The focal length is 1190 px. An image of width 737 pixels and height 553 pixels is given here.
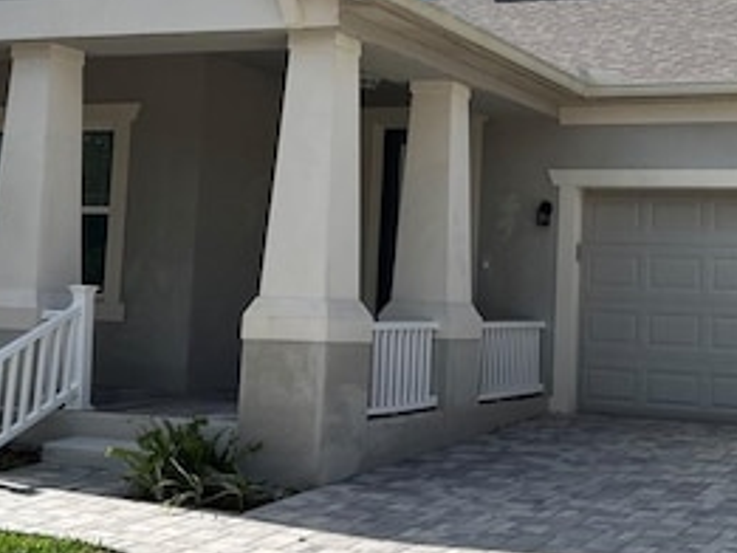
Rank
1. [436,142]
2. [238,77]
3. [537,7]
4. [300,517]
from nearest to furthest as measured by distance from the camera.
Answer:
[300,517], [436,142], [238,77], [537,7]

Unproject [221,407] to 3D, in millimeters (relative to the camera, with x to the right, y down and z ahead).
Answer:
(-1255, 1133, 10749)

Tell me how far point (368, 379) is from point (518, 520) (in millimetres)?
1918

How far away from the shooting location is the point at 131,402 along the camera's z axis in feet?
36.2

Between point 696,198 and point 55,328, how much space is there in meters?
6.20

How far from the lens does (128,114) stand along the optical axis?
1186 cm

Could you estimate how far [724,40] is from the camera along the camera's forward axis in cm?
1220

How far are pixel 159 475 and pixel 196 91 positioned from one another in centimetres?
426

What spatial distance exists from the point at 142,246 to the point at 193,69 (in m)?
1.77

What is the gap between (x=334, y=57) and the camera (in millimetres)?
8572

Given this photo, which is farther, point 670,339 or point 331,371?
point 670,339

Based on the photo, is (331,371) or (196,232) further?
(196,232)

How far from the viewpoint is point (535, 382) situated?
39.8 feet

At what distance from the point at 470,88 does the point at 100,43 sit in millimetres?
3137

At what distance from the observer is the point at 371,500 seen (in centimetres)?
832

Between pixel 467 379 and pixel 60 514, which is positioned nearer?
pixel 60 514

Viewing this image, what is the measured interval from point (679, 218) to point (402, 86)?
3.13 meters

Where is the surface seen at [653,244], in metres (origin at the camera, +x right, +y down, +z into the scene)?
(2.91, -0.33, 11.93)

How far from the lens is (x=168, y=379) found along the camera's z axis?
11.5 metres

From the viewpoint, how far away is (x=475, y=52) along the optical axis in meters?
10.0

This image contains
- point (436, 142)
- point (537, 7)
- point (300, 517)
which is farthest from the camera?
point (537, 7)

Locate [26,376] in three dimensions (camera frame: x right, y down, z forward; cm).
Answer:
(-258, 75, 956)

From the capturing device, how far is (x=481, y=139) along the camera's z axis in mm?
12544
